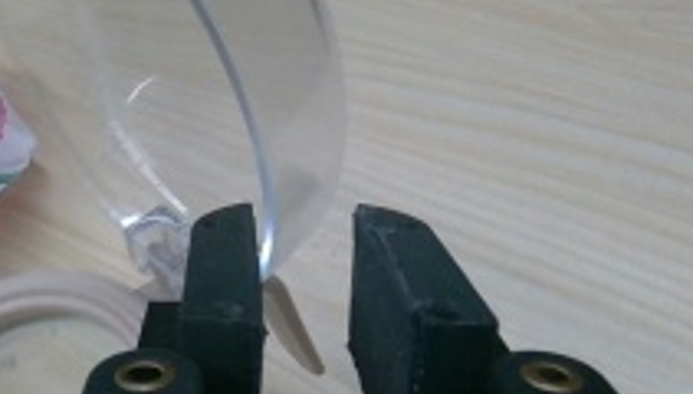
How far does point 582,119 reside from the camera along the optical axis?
289 millimetres

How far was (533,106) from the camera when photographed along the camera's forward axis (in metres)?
0.297

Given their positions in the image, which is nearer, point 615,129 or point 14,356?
point 14,356

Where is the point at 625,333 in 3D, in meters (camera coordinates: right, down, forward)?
(0.085, 0.042, 0.233)

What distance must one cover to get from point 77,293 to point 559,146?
19.5 centimetres

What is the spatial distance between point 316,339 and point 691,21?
8.08 inches

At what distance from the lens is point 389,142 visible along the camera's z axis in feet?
0.965

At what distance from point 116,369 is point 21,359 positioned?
102 millimetres

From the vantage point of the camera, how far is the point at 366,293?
0.098 metres

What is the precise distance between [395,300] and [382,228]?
1.7cm

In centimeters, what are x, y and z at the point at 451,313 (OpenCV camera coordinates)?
(1.1, 1.3, 7.9)

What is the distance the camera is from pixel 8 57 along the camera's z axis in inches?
14.42

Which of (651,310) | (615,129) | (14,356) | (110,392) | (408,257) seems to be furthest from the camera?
(615,129)

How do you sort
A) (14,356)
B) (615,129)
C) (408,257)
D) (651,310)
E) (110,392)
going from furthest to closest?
(615,129) → (651,310) → (14,356) → (408,257) → (110,392)

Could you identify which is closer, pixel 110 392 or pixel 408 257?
pixel 110 392

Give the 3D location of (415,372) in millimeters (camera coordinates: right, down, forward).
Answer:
(7, 19, 77)

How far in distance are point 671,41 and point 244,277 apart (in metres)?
0.277

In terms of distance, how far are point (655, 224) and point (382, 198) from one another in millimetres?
92

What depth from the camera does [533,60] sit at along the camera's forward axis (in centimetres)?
31.3

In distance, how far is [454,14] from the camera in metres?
0.339

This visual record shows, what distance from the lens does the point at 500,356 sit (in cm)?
7.7

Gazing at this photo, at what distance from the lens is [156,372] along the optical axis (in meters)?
0.068

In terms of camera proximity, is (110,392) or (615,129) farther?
(615,129)
